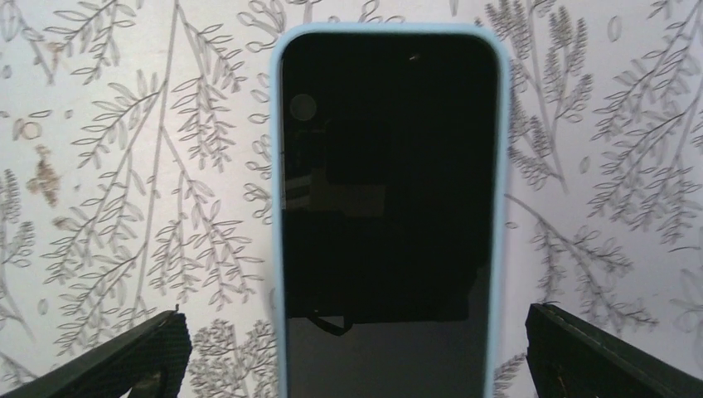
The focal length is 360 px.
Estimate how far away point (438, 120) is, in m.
0.12
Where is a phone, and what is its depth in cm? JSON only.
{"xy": [391, 95], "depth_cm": 11.6}
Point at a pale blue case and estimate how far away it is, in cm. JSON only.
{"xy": [313, 28], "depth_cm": 11.4}
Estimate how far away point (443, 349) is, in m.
0.13
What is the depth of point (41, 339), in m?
0.13
